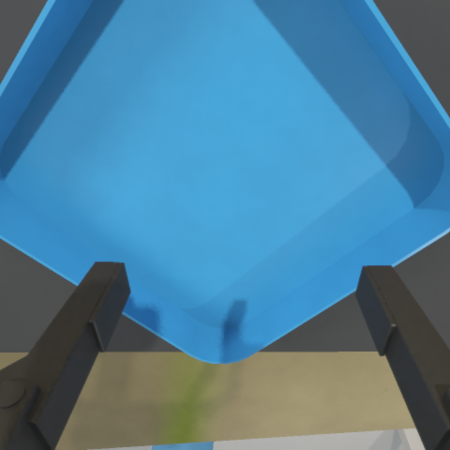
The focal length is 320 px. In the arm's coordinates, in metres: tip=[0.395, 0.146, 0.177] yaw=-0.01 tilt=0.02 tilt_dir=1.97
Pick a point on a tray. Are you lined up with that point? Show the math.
Tray: pixel (217, 159)
Where the gripper would land: (246, 158)
Error right in the image ≈ -0.017 m
Error up in the image ≈ -0.001 m
Image right, in the arm's axes = (cos(yaw), sin(yaw)) = (cos(-0.01), sin(-0.01)) = (1.000, -0.010)
Image up, in the arm's axes = (-sin(yaw), cos(yaw)) = (0.010, 1.000)
Move = error right * image right + error up * image up = -0.017 * (1.000, -0.010) + (-0.001) * (0.010, 1.000) = (-0.017, -0.001) m
Target = tip + move = (0.395, 0.146) + (-0.017, -0.001) = (0.378, 0.145) m
Length of the move = sqrt((-0.017)^2 + (-0.001)^2) = 0.017 m
Lined up (within 0.02 m)? 0.017 < 0.02, so yes
